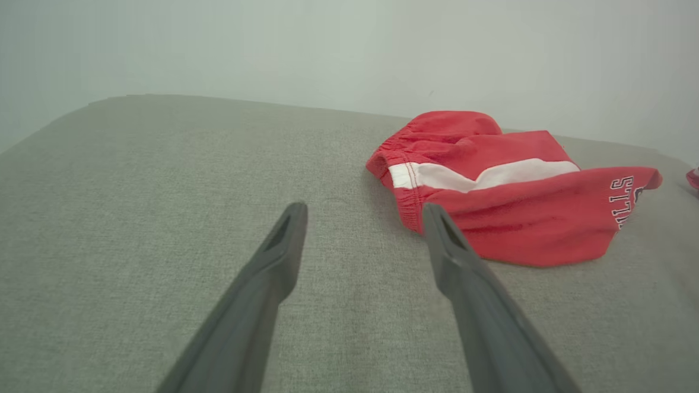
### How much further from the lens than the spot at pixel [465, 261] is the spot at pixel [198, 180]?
Approx. 17.9 cm.

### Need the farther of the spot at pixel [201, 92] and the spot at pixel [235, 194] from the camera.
The spot at pixel [201, 92].

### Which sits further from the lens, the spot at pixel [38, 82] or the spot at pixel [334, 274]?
The spot at pixel [38, 82].

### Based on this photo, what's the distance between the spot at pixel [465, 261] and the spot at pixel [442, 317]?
Approx. 12.8 cm.

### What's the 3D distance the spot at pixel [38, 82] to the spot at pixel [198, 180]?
Approx. 62.5 cm.

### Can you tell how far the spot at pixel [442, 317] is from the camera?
Approx. 18.7 cm.

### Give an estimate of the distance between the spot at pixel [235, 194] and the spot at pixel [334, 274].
Approx. 11.2 cm.

